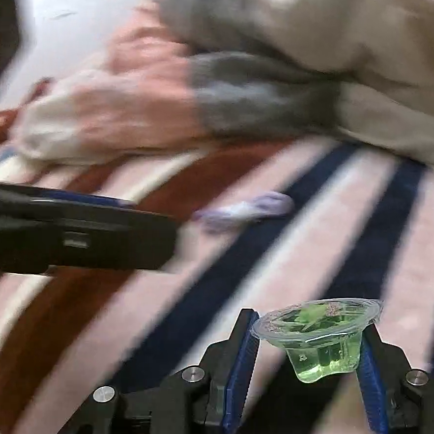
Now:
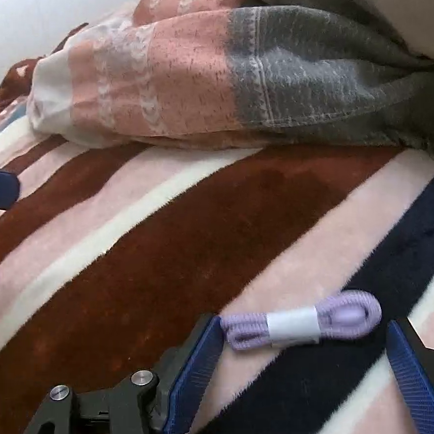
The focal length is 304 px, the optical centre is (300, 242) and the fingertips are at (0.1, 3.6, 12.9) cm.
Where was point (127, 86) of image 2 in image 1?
[121, 113]
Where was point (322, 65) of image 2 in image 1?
[250, 88]
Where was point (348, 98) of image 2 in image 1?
[268, 105]
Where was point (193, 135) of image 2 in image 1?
[171, 142]
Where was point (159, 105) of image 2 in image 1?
[147, 124]
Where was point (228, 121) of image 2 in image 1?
[194, 130]
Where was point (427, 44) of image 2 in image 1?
[313, 63]
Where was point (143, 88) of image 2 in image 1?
[133, 113]
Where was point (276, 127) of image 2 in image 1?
[226, 130]
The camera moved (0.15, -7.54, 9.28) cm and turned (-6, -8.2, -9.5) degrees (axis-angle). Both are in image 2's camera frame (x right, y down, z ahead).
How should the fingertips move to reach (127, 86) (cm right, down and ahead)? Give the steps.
In image 1: (121, 113)
Lens distortion: too large to triangulate
Estimated depth: about 16.6 cm
Right of the camera: about -12.1 cm
Down from the camera: about -10.9 cm
Offset = (right, down, depth) - fingertips = (-12.1, -10.9, 16.6) - (0.1, 3.6, 12.9) = (-12.2, -14.5, 3.7) cm
Between the fingers? no
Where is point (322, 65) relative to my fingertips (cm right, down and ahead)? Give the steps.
In image 1: (250, 88)
Lens distortion: too large to triangulate
Estimated depth: about 17.0 cm
Right of the camera: about 1.4 cm
Down from the camera: about -11.3 cm
Offset = (right, down, depth) - fingertips = (1.4, -11.3, 17.0) - (0.1, 3.6, 12.9) = (1.3, -14.9, 4.1) cm
Between the fingers? no
